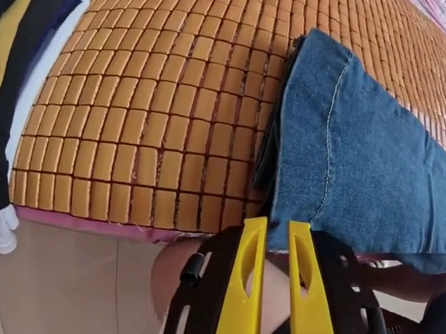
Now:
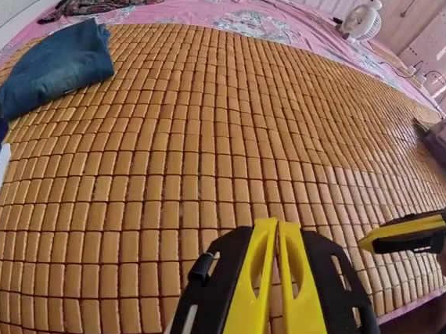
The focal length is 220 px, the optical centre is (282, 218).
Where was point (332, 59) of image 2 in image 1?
[422, 10]
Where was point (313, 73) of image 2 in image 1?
[404, 16]
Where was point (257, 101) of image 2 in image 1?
[355, 20]
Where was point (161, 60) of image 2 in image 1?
out of view
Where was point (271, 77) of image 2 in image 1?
[368, 4]
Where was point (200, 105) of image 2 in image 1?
[304, 5]
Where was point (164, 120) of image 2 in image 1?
[269, 5]
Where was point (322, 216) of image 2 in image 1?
hidden
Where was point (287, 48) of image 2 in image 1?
out of view
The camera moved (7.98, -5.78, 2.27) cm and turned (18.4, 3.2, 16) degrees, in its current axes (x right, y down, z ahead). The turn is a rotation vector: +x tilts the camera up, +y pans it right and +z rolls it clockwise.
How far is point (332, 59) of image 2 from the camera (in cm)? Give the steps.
Same point in image 1: (422, 10)
Lens distortion: too large to triangulate
Depth by eye ≈ 72.2 cm
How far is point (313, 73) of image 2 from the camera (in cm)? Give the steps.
Same point in image 1: (404, 16)
Lens distortion: too large to triangulate
Depth by eye ≈ 58.2 cm
